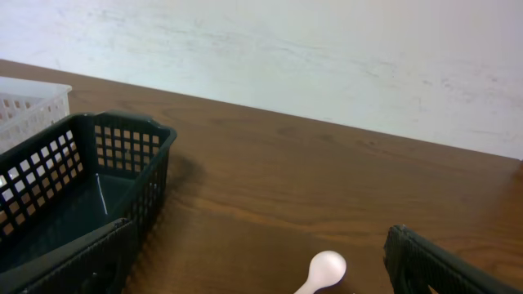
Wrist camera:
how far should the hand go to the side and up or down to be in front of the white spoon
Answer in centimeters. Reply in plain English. You point straight at the white spoon after moving 7.2 cm to the right and 16.1 cm down.
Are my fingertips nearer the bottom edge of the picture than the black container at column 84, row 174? Yes.
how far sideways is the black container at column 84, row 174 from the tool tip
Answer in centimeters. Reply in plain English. The left/right gap between the gripper fingers and the black container measures 22.0 cm to the left.
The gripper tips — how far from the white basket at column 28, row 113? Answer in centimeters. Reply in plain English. The white basket lies roughly 33.7 cm from the fingertips.
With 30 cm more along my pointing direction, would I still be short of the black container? No
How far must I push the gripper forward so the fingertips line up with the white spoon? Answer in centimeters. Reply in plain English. Looking down the gripper's axis, the fingertips are behind the white spoon by 12.8 cm.
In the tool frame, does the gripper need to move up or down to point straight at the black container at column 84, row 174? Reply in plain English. In the gripper's frame, pointing straight at the black container at column 84, row 174 requires the gripper to move down.
